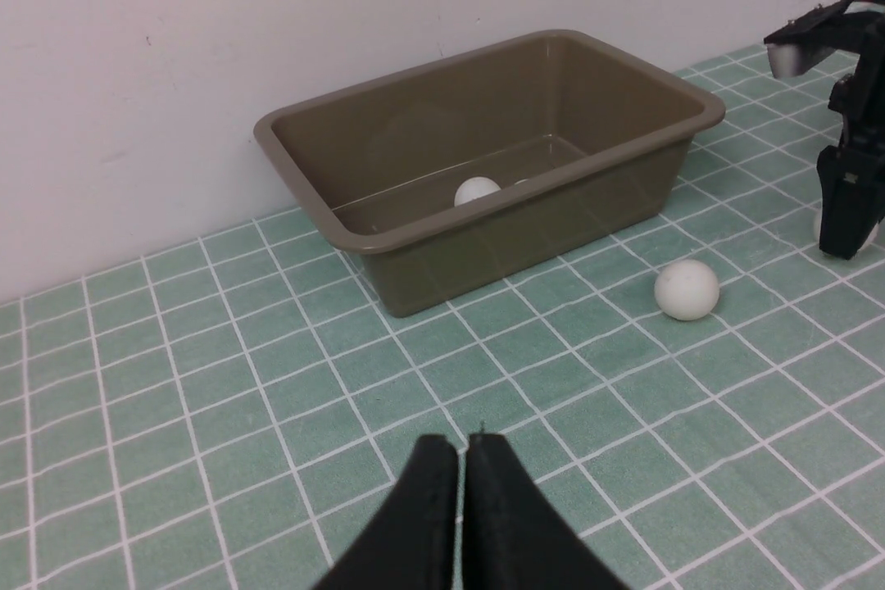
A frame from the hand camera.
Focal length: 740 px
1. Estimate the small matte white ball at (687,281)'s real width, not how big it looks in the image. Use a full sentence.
To grasp the small matte white ball at (687,281), the gripper must open about 4.1 centimetres.
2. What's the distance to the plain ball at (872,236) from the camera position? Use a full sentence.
In this image, the depth of the plain ball at (872,236) is roughly 52.8 centimetres.
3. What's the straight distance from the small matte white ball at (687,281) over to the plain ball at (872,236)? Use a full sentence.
The small matte white ball at (687,281) and the plain ball at (872,236) sit about 15.9 centimetres from each other.
